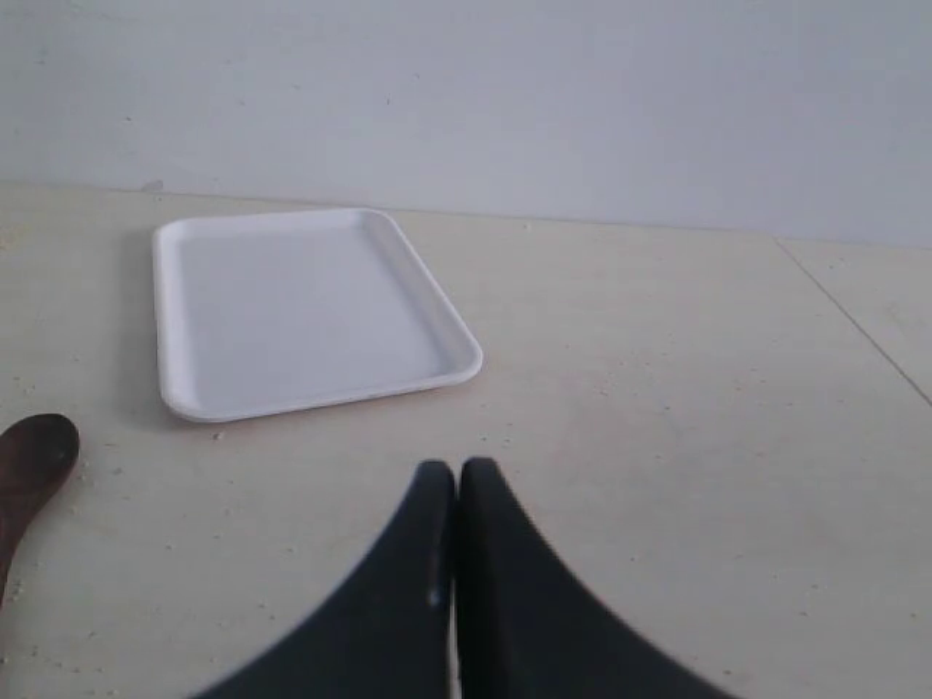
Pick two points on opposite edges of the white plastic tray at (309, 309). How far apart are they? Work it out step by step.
Actual span ~ 19.8 cm
Edge pixels: (157, 323), (450, 304)
Span in the image = sqrt((450 - 157)**2 + (323 - 304)**2) = 294 px
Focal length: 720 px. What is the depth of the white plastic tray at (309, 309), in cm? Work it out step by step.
Distance = focal length * actual span / span in the image = 720 * 19.8 / 294 = 48.5 cm
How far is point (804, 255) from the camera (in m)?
0.683
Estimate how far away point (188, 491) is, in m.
0.362
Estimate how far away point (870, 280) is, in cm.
65.0
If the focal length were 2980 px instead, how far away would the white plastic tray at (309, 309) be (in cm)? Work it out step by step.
Distance = focal length * actual span / span in the image = 2980 * 19.8 / 294 = 200.7 cm
